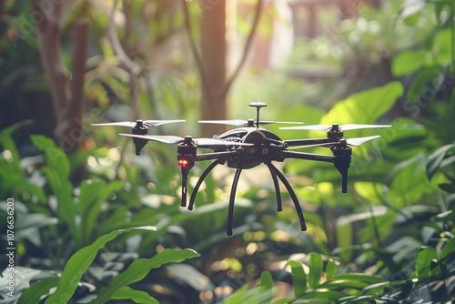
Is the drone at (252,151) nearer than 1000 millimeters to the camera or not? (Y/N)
N.
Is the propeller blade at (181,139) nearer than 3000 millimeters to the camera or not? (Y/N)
Y.
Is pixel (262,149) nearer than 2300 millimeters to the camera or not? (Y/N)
Y.
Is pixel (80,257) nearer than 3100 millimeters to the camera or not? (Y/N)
Y.
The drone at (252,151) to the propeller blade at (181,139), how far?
Close to 5.9 inches.
